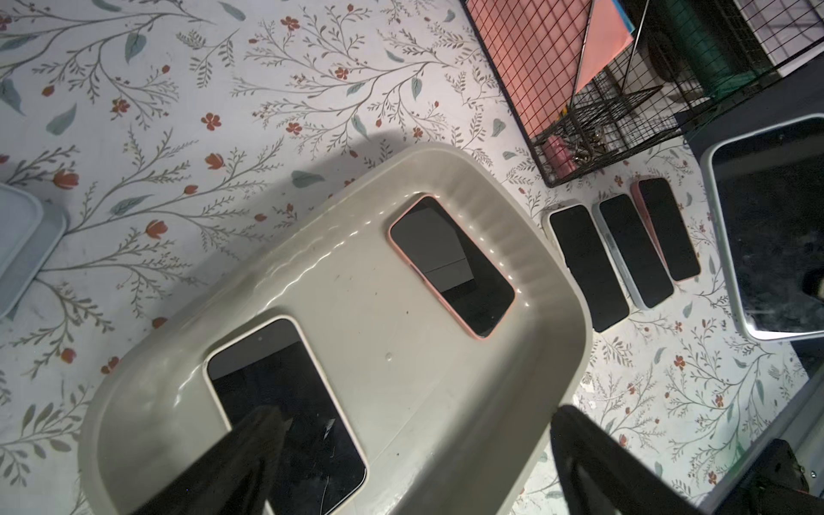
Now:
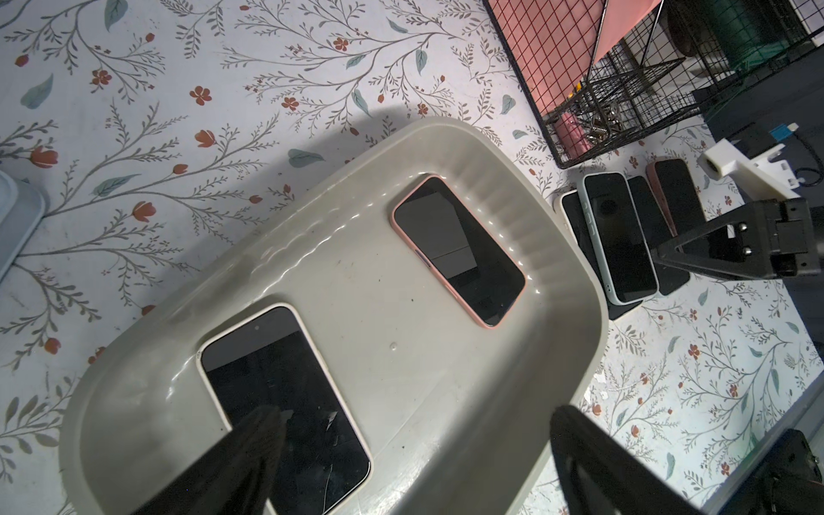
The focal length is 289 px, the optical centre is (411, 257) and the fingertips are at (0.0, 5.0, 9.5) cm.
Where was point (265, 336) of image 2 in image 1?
[268, 346]
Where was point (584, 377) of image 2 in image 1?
[570, 385]
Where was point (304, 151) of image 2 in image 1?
[306, 172]
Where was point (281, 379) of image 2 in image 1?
[282, 387]
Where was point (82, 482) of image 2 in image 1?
[99, 483]
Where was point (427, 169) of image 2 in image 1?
[421, 188]
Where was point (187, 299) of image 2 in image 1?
[197, 312]
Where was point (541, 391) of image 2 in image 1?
[530, 400]
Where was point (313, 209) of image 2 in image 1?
[315, 227]
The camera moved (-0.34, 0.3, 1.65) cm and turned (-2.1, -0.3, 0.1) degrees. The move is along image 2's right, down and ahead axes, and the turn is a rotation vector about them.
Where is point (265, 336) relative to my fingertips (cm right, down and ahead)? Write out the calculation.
In image 1: (268, 346)
Lens distortion: small
Corrected for the turn = (268, 346) rotated by (2.1, 0.3, -0.1) degrees = (272, 335)
Parallax in x = 272 - 265 = 7 px, too small to triangulate
Depth by eye ≈ 22.4 cm
Right of the camera ≈ -11.3 cm
Down from the camera ≈ 5.7 cm
From the fingertips = (right, down, depth) - fingertips = (-11.3, 5.7, 22.4) - (0.0, 5.0, 9.5) = (-11.3, 0.7, 12.9) cm
Between the fingers? no
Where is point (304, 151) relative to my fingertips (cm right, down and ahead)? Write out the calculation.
In image 1: (306, 172)
Lens distortion: small, but non-square pixels can throw off triangulation
Depth by eye ≈ 27.6 cm
Right of the camera ≈ -10.2 cm
Down from the camera ≈ -9.5 cm
From the fingertips = (right, down, depth) - fingertips = (-10.2, -9.5, 27.6) - (0.0, 5.0, 9.5) = (-10.2, -14.5, 18.1) cm
Between the fingers? no
